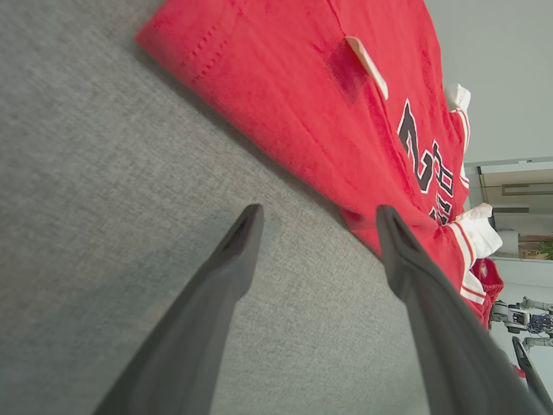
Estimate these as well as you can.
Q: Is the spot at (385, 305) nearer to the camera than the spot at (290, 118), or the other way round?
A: The spot at (290, 118).
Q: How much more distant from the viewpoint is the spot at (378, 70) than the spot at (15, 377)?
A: 8.3 cm.
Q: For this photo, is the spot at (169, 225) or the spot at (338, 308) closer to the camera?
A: The spot at (169, 225).
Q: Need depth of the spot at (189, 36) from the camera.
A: 8.4 cm.
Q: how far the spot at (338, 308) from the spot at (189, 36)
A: 15.8 cm.
